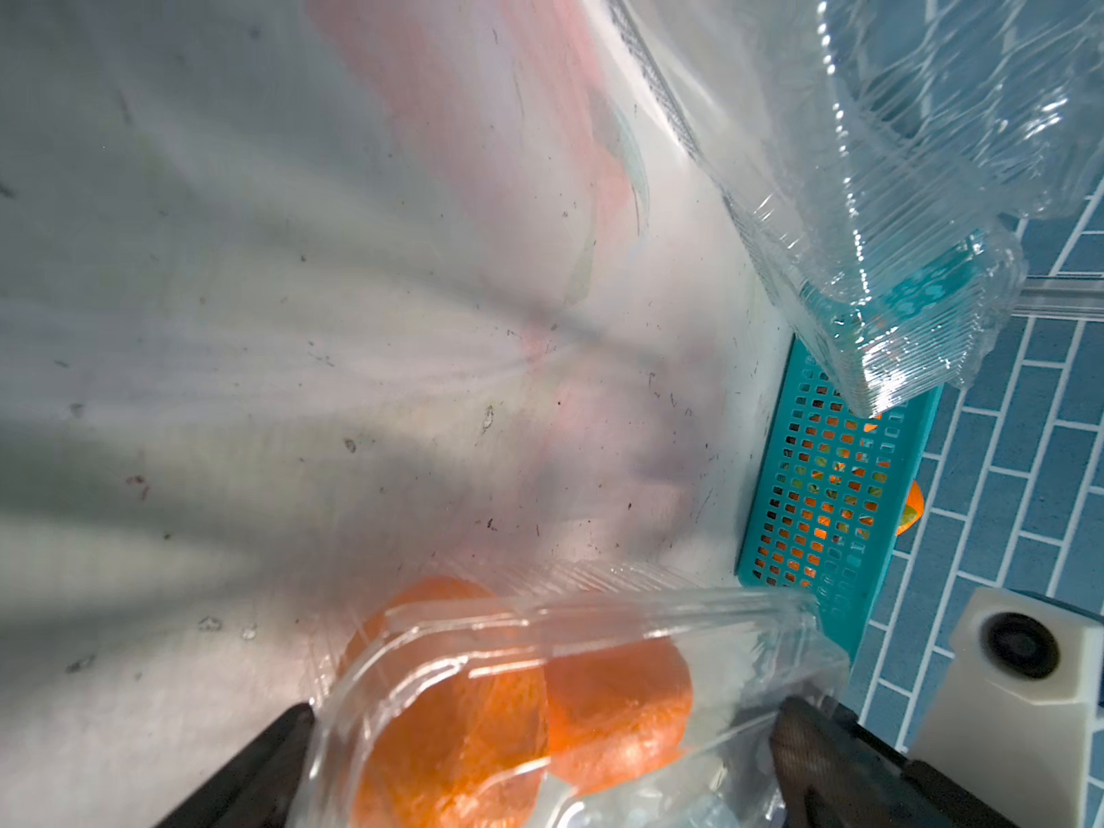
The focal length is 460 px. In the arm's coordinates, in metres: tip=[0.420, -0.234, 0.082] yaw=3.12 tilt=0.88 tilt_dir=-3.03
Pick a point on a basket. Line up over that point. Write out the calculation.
Basket: at (840, 464)
Going straight down, the gripper lands at: (376, 572)
Gap right in the image: about 0.355 m
Gap up in the image: about -0.068 m (measured parallel to the ground, though from here the point appears above the landing spot)
Image right, in the arm's axes = (cos(yaw), sin(yaw)) = (cos(3.12), sin(3.12)) = (-1.000, 0.022)
Image up, in the arm's axes = (-sin(yaw), cos(yaw)) = (-0.022, -1.000)
Move = gap right * image right + gap up * image up = 0.355 * (-1.000, 0.022) + (-0.068) * (-0.022, -1.000) = (-0.354, 0.076) m
Goal = tip + move = (0.420, -0.234) + (-0.354, 0.076) = (0.066, -0.158) m
Length of the move = sqrt((-0.354)^2 + 0.076^2) = 0.362 m
Already lined up (within 0.02 m)? 0.362 >= 0.02, so no
